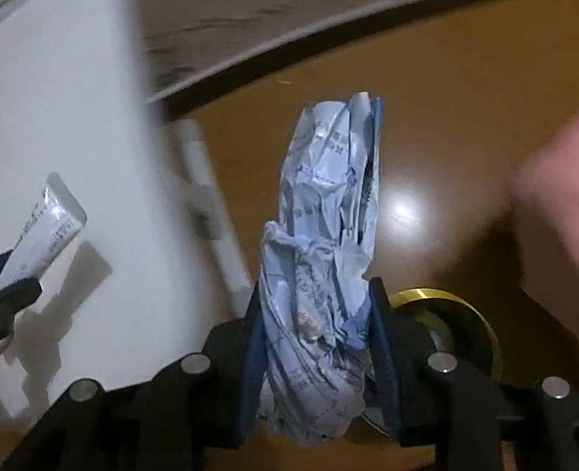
The estimated depth of the crumpled paper wad at (327,254) from the camera is 11.8 centimeters.
The estimated depth of point (135,76) from the camera is 22.9 centimeters.
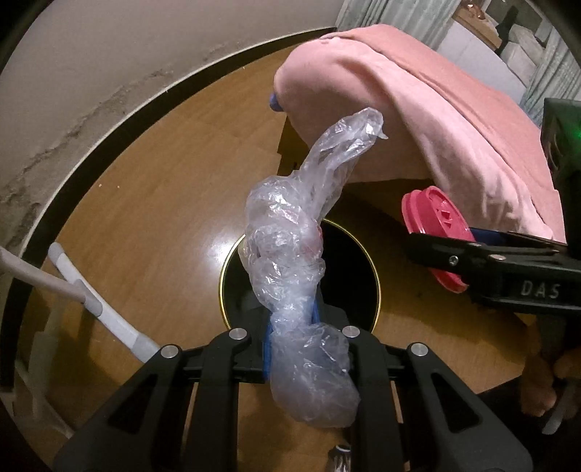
The estimated depth of the lid at (435,225) from the camera is 11.8 centimeters.
The estimated depth of point (294,273) from the camera is 10.1 centimeters.
